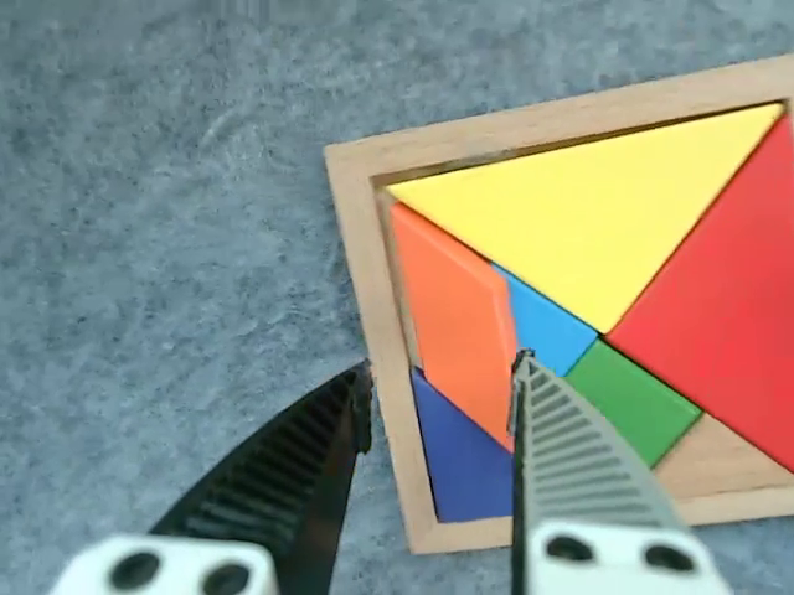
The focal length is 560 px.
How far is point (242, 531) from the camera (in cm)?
8.2
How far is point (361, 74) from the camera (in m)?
0.147
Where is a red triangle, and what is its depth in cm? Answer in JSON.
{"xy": [710, 327], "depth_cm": 14.5}
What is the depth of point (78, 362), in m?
0.170
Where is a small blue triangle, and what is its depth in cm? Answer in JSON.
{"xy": [547, 329], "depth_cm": 14.8}
